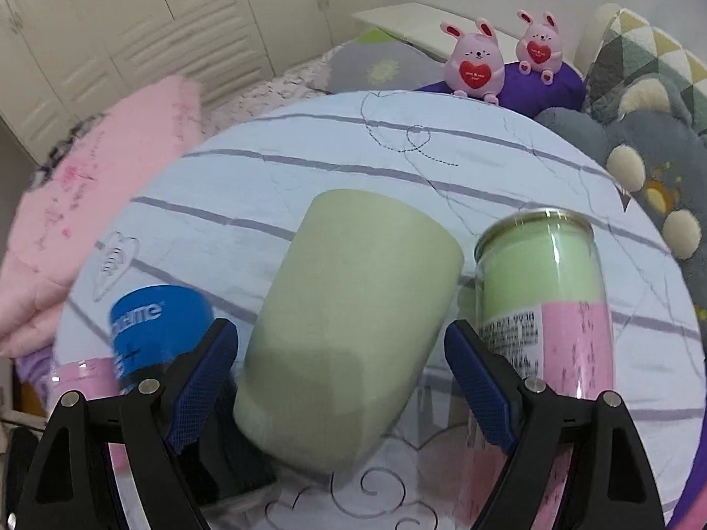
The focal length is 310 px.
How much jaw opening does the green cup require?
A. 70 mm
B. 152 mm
A
